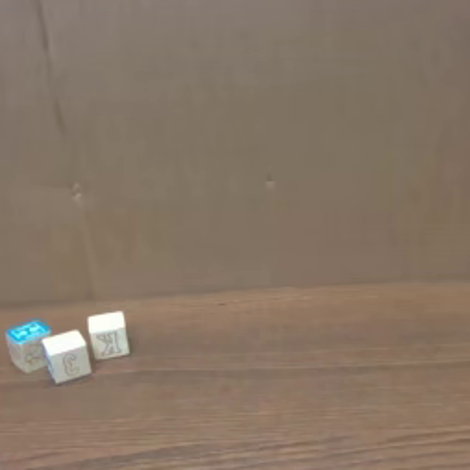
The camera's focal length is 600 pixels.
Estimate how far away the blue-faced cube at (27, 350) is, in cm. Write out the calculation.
Physical size ≈ 4.1 cm
Endpoints: (27, 322), (27, 371)
Apparent size = 371 − 322 = 49 px
Distance = focal length × physical size ÷ apparent size = 600 × 4.1 ÷ 49 = 50.2 cm
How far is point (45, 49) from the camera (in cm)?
53.5
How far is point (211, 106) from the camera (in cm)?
55.6
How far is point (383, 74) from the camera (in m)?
0.544
